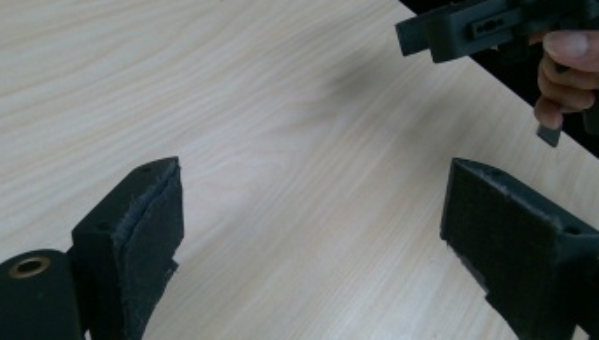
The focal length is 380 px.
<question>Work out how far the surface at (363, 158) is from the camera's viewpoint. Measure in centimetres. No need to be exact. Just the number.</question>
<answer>28</answer>
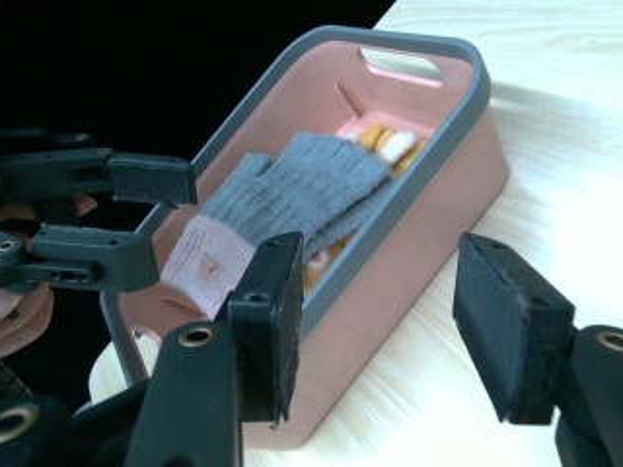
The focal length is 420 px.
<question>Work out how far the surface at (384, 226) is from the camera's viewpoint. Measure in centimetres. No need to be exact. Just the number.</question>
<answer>20</answer>
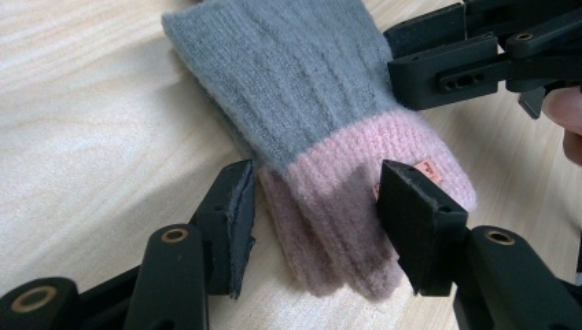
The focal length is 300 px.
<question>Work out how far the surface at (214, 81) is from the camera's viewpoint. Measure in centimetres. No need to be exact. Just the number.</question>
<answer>11</answer>
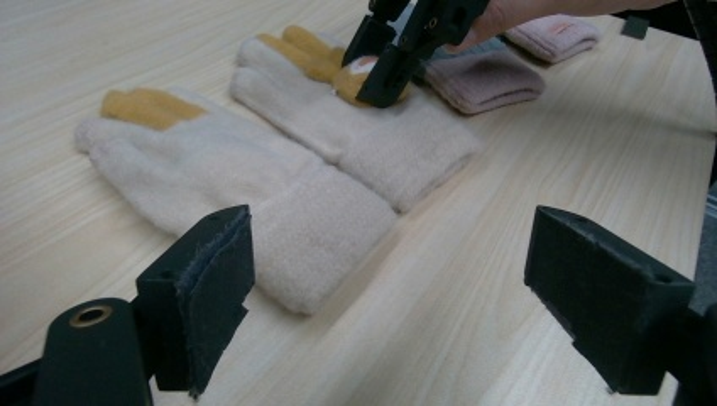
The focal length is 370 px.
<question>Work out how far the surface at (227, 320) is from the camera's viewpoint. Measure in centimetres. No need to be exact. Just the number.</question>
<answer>8</answer>
